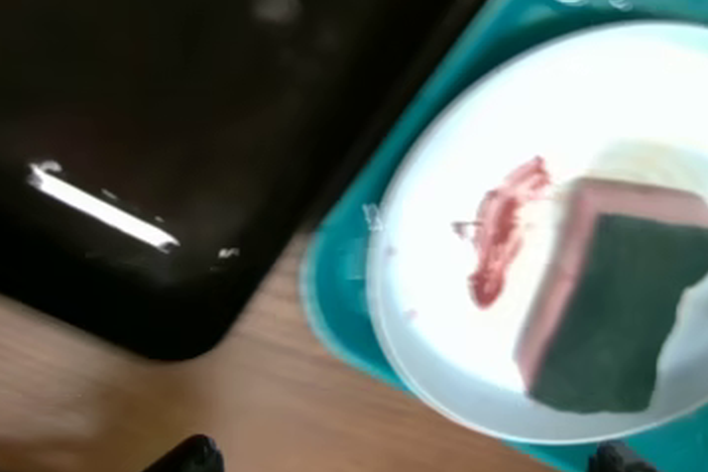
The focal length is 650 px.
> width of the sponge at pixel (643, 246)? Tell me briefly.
Around 53 millimetres, I'd say.
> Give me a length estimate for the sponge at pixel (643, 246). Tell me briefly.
Best guess, 96 millimetres.
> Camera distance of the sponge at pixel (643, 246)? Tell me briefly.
Close to 235 millimetres.
